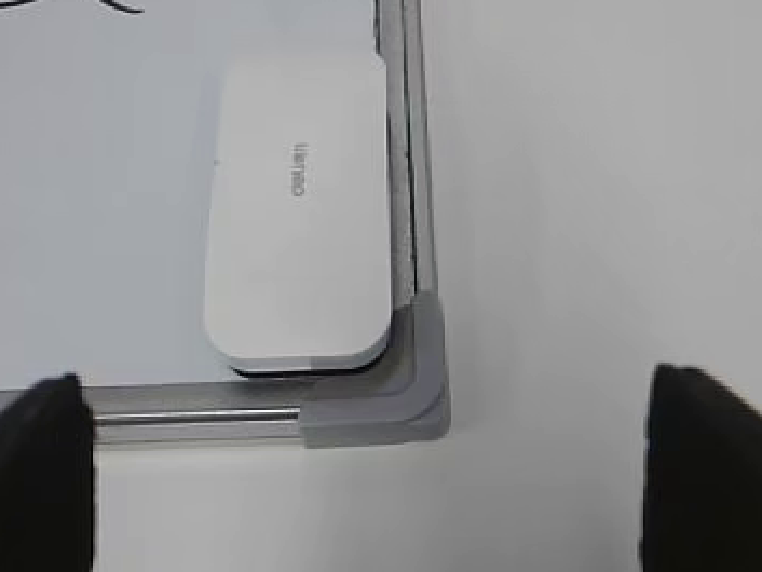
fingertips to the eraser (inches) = 9.3
